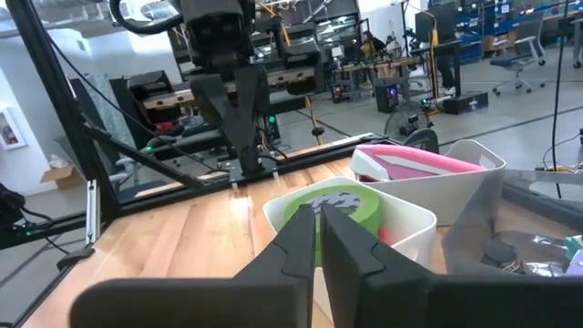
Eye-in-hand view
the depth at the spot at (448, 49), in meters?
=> 3.844 meters
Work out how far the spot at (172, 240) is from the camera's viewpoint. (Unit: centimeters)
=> 54.9 centimeters
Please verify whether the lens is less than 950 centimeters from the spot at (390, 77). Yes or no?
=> Yes
